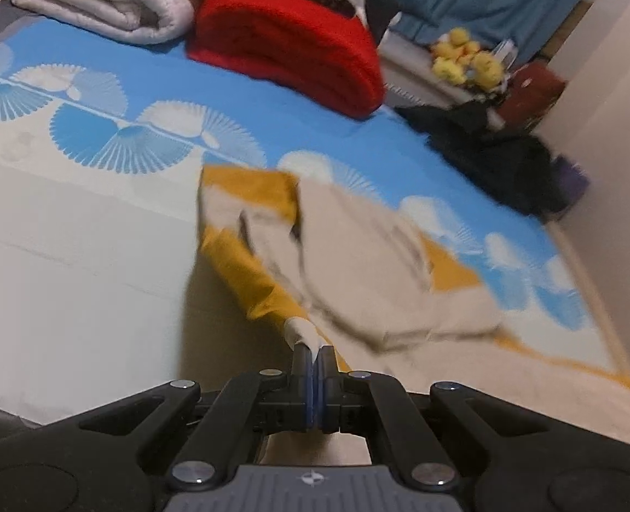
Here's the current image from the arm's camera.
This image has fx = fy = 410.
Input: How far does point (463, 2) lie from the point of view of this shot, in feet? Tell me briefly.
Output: The camera sees point (463, 2) at a depth of 6 feet.
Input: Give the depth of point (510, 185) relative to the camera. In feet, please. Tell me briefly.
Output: Along the camera's viewing axis, point (510, 185) is 4 feet out.
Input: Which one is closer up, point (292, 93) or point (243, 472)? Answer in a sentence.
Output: Between point (292, 93) and point (243, 472), the one more in the foreground is point (243, 472).
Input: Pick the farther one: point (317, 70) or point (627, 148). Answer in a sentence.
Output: Comparing point (317, 70) with point (627, 148), the object at greater depth is point (627, 148).
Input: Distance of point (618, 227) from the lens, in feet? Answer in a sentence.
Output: As far as I can tell, point (618, 227) is 4 feet from the camera.
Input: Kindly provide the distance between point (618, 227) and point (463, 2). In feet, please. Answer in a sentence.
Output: The real-world distance between point (618, 227) and point (463, 2) is approximately 5 feet.
